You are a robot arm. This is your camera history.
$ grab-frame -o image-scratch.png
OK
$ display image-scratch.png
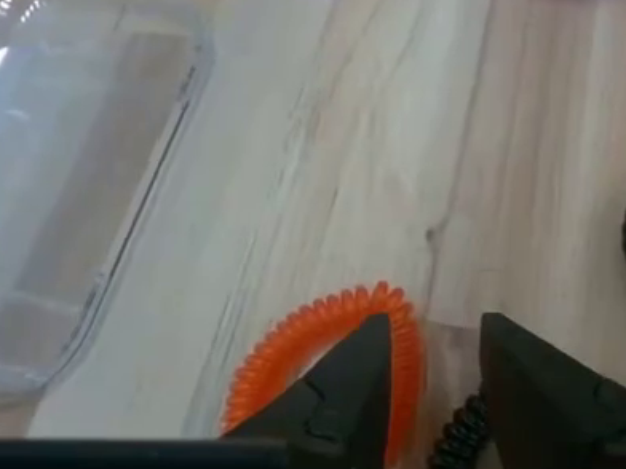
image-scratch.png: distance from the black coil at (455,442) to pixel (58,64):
192mm
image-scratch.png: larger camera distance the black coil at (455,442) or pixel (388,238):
pixel (388,238)
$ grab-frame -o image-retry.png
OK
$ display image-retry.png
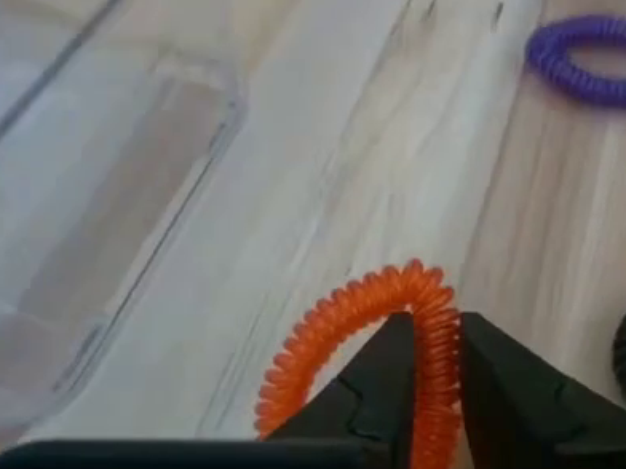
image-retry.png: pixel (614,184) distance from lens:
156mm
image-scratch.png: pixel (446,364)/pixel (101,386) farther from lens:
pixel (101,386)
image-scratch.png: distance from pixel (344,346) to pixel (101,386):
91mm
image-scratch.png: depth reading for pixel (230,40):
189mm
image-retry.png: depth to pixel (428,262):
154mm
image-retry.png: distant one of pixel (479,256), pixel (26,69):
pixel (26,69)
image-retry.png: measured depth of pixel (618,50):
181mm
